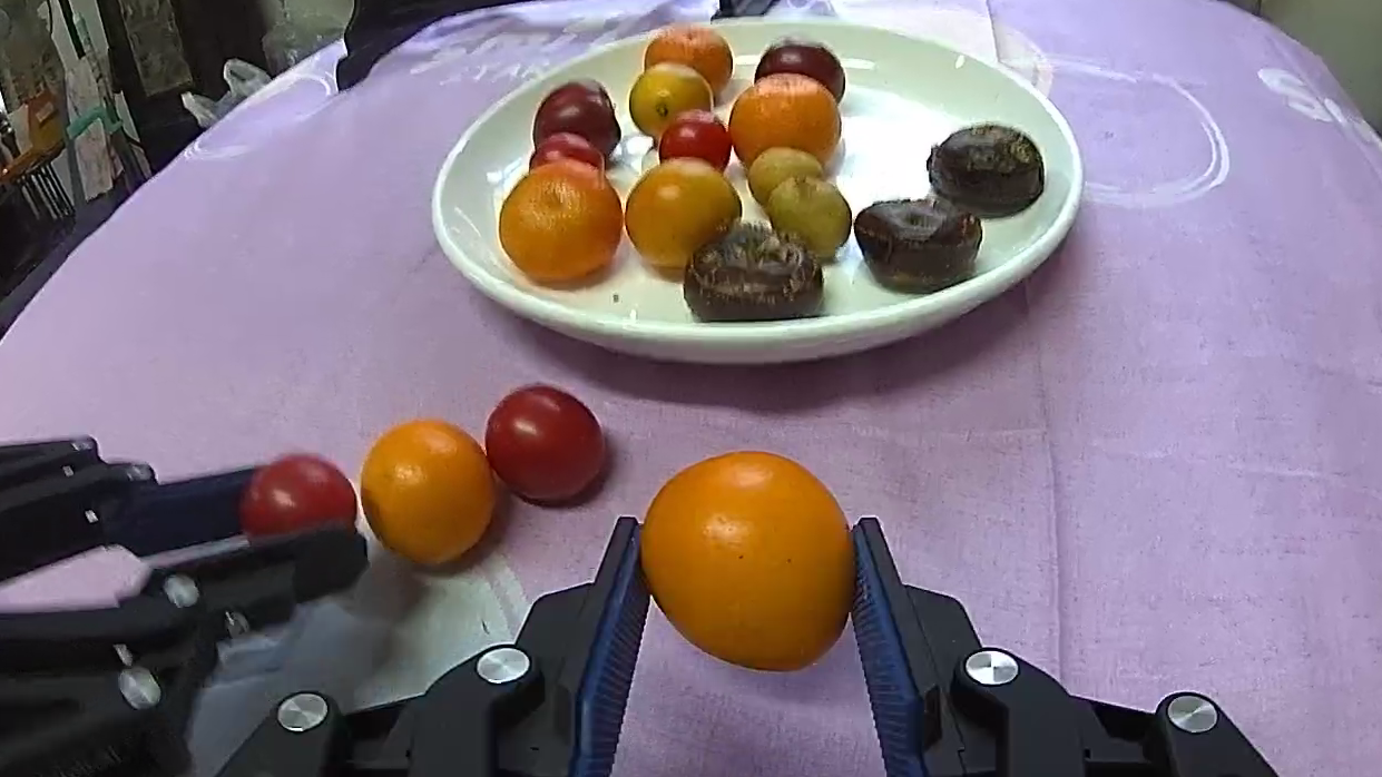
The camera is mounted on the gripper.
Q: Someone directly in front of the camera, looking back at it, wants to face the white plate @ (910,90). Should they turn right or left?
A: left
Q: Someone says the orange @ (748,562) is farther from the camera than the tomatoe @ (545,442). Are they right?
A: no
Q: Printing this photo line by line beginning at the top, would the tomatoe start printing later than the orange @ (748,562)?
A: no
